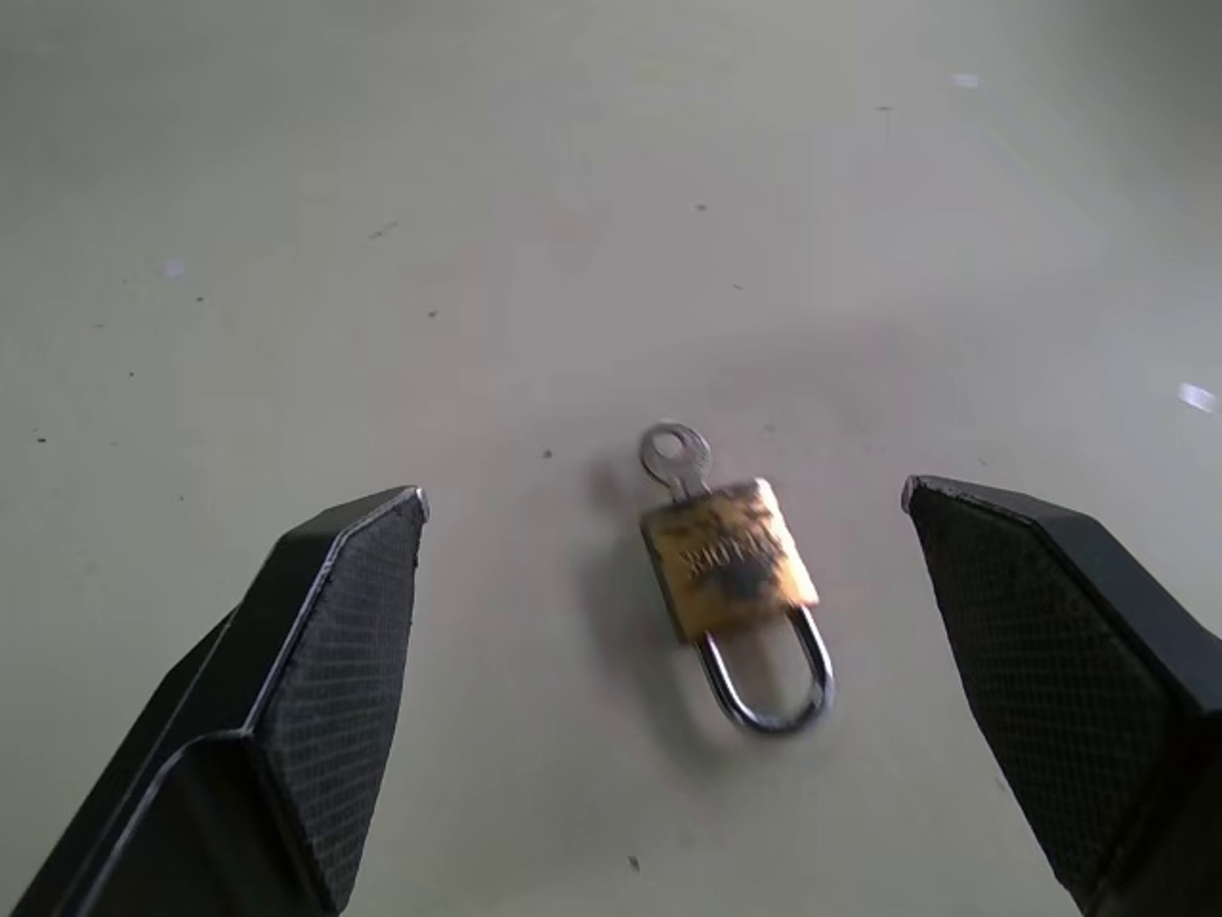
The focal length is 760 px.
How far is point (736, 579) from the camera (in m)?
0.124
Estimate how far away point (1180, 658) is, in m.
0.060
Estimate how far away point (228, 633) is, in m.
0.065
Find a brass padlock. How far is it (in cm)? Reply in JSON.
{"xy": [722, 553], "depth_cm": 12.6}
